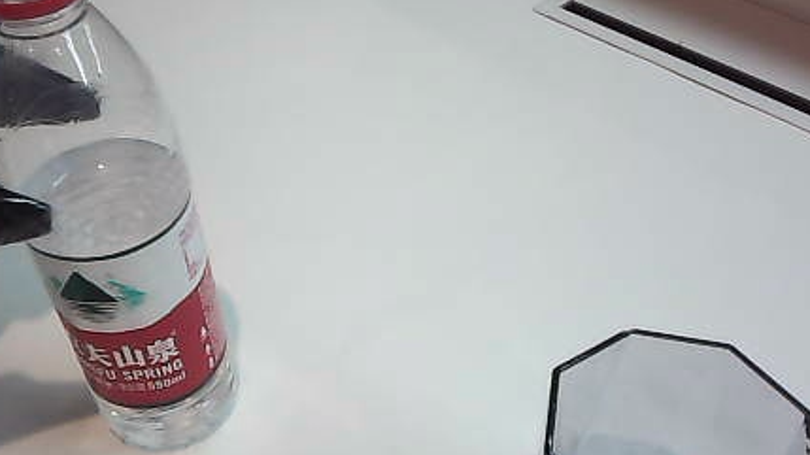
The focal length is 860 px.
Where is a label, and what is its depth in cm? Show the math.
Position in the image: (140, 316)
Endpoints: (68, 335), (214, 294)
Size in the image = sqrt((214 - 68)**2 + (335 - 294)**2) = 152 px
Real size ~ 5.6 cm
Depth = focal length * real size / size in the image = 860 * 5.6 / 152 = 31.7 cm
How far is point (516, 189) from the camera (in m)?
0.489
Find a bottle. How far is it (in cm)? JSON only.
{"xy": [82, 133], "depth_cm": 25.6}
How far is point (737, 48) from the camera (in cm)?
56.8
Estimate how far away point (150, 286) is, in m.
0.298
